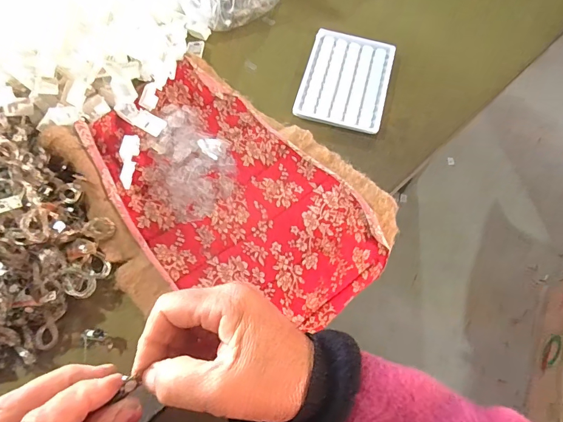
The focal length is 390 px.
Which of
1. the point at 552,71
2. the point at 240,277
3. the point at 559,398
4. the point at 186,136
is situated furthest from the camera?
the point at 552,71

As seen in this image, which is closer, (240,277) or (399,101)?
(240,277)

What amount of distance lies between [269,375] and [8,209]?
24.6 cm

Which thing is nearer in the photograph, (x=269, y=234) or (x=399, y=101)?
(x=269, y=234)

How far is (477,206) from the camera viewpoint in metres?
1.203

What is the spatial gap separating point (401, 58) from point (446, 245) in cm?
76.0

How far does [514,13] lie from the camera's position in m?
0.519

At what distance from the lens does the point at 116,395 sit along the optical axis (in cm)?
23.0

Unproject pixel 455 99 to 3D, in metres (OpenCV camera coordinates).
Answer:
(0.201, -0.129, 0.450)

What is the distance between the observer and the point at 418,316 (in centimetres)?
104.0

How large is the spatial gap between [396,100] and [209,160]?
226 mm

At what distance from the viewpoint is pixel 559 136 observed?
1.318m

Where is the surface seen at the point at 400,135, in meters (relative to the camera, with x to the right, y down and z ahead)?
(0.131, -0.083, 0.429)

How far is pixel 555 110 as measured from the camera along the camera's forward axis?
132.9 cm

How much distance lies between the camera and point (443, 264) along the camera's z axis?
3.561 feet

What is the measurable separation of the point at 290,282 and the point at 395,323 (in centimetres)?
77.8

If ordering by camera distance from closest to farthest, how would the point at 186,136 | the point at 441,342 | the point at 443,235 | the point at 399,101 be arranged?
the point at 186,136, the point at 399,101, the point at 441,342, the point at 443,235

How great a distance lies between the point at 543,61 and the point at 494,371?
1080 millimetres

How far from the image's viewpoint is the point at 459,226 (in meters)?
1.168

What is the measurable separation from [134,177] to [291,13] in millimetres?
300

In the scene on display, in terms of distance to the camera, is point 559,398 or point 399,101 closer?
point 399,101

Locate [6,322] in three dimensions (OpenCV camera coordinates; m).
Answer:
(-0.214, 0.087, 0.305)

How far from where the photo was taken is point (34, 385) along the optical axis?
212mm
